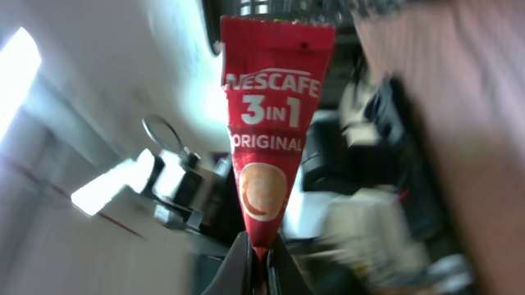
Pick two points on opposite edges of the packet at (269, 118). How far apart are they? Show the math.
True span ≈ 7.0 cm
Opposite edges: (257, 255), (278, 22)
Apparent span = √((278 - 257)² + (255 - 22)²) = 234 px
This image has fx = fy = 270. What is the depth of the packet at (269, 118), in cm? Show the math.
Distance from the camera = focal length · true span / apparent span = 270 · 7.0 / 234 = 8.1 cm
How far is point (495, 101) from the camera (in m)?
0.238
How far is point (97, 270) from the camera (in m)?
2.783
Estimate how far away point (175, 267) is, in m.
3.402
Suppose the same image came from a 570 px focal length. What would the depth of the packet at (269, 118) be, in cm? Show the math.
Distance from the camera = focal length · true span / apparent span = 570 · 7.0 / 234 = 17.1 cm
